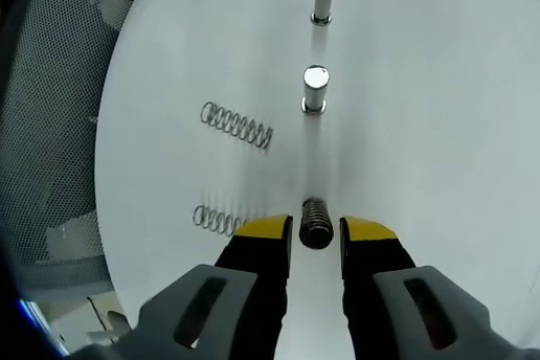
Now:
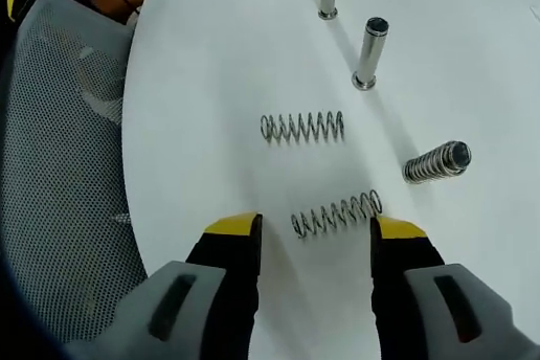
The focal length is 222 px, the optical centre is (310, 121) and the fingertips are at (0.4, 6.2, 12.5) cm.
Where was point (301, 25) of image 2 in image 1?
[290, 22]
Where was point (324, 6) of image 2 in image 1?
[318, 11]
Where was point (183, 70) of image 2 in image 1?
[172, 27]
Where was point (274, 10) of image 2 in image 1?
out of view
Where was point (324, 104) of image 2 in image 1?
[266, 113]
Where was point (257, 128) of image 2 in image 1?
[202, 110]
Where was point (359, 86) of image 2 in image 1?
[305, 109]
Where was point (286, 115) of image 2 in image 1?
[226, 110]
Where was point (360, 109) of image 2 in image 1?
[296, 130]
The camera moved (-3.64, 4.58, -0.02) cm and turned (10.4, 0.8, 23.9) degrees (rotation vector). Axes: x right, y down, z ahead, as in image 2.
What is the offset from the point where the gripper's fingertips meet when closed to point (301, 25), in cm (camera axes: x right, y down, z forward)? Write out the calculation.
Same point in image 1: (290, 22)
Lens distortion: small
Corrected for the turn = (290, 22) rotated by (-10.4, -0.8, -23.9) degrees = (260, 82)
Parallax in y = 82 - 25 = 57 px
Pixels from centre = 82 - 121 = -39 px
Depth = (focal length × move down - pixels from centre × move ahead) / parallax = (222 × 4.58 - (-39) × (-0.02)) / 57 = (1016.76 - 0.78) / 57 = 1015.98 / 57 = 17.8 cm
Right of the camera ≈ -0.8 cm
Down from the camera ≈ -8.3 cm
From the fingertips = (right, down, depth) - fingertips = (-0.8, -8.3, 17.8) - (0.4, 6.2, 12.5) = (-1.2, -14.5, 5.3) cm
Between the fingers? no
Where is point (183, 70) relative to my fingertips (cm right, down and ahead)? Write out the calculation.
Same point in image 1: (172, 27)
Lens distortion: large, but it mostly cancels out here
Corrected for the turn = (172, 27) rotated by (-10.4, -0.8, -23.9) degrees = (155, 131)
Parallax in y = 131 - 70 = 61 px
Pixels from centre = 131 - 121 = 10 px
Depth = (focal length × move down - pixels from centre × move ahead) / parallax = (222 × 4.58 - 10 × (-0.02)) / 61 = (1016.76 - (-0.2)) / 61 = 1016.96 / 61 = 16.7 cm
Right of the camera ≈ -11.1 cm
Down from the camera ≈ -4.5 cm
From the fingertips = (right, down, depth) - fingertips = (-11.1, -4.5, 16.7) - (0.4, 6.2, 12.5) = (-11.5, -10.7, 4.2) cm
Between the fingers? no
